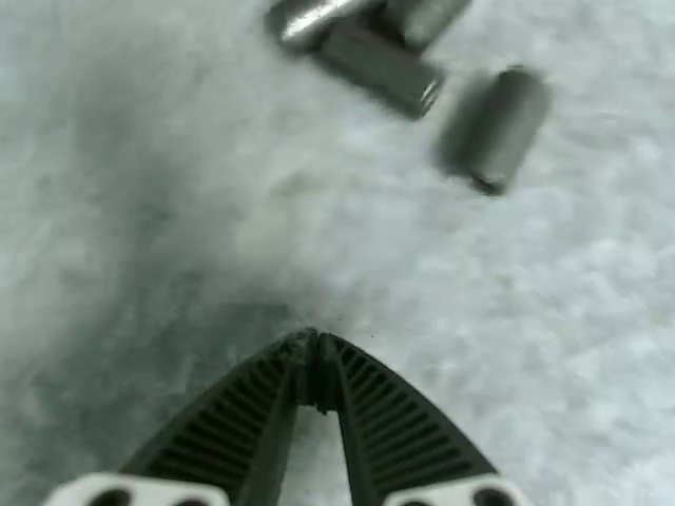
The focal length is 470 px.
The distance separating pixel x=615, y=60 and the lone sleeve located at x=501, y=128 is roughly fifty millimetres.
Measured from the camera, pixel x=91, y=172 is one hundred fifty-two millimetres away.
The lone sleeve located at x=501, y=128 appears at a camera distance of one hundred thirty-two millimetres.
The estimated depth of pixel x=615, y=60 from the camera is one hundred forty-eight millimetres.
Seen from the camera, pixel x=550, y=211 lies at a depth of one hundred forty-one millimetres.
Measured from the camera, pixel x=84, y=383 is one hundred forty millimetres away.
